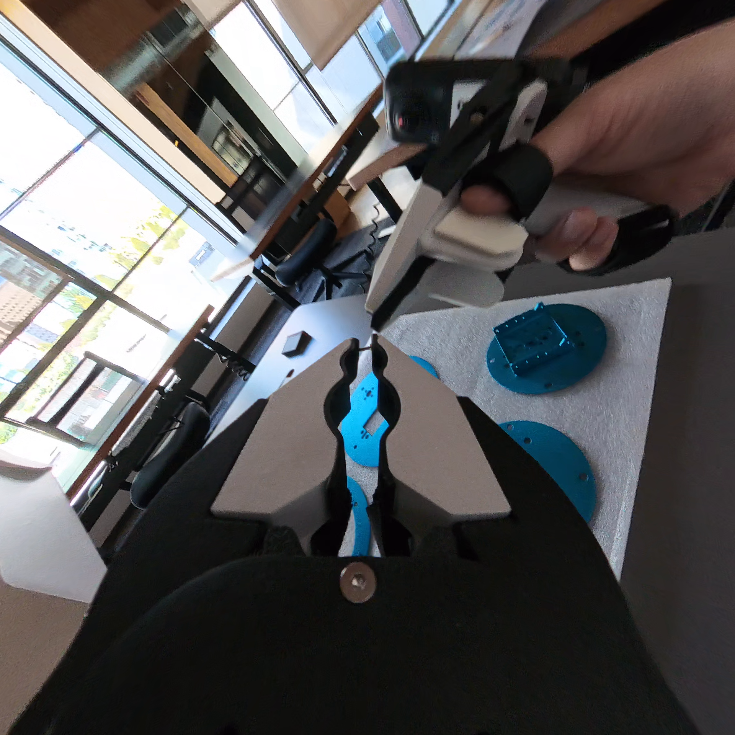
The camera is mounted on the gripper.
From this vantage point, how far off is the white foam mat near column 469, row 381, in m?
0.258 meters
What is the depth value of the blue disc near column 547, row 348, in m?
0.223 meters
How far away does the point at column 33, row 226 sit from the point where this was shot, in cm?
245.5 centimeters
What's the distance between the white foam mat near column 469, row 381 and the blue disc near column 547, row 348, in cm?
6.2 centimeters
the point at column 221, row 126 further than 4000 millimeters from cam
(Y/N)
N
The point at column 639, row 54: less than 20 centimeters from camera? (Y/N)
N
